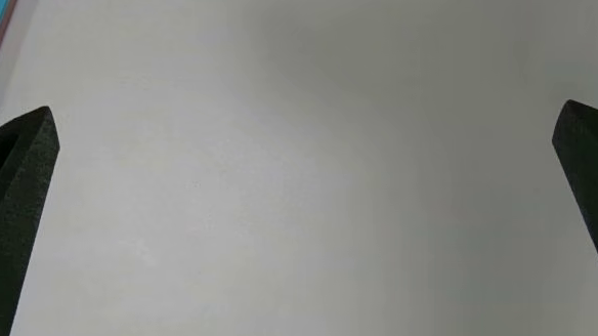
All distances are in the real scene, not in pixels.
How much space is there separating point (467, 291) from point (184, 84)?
153mm

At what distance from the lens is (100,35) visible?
0.281 meters

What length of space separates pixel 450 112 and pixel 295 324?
11.5 centimetres

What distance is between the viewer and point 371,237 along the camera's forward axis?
29.4cm

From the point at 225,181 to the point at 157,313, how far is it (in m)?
0.068

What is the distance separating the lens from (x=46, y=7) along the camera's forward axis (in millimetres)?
279

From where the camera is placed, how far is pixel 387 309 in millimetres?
299

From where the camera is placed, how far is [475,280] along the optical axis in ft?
0.977

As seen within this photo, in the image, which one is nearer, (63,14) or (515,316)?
(63,14)

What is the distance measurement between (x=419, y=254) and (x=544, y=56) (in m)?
0.099

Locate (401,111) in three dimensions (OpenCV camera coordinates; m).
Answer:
(0.043, -0.024, 0.288)

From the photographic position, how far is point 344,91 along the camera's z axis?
0.938 feet

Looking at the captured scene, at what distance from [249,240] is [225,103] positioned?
61mm

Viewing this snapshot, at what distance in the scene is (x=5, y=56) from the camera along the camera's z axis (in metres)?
0.281

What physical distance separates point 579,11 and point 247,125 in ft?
0.481

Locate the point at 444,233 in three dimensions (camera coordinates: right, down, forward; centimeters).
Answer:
(6.3, 2.8, 29.5)

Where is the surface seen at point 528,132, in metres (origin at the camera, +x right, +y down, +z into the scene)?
(0.097, -0.015, 0.290)

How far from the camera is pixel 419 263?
29.6 centimetres

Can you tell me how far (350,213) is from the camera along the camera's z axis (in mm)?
293
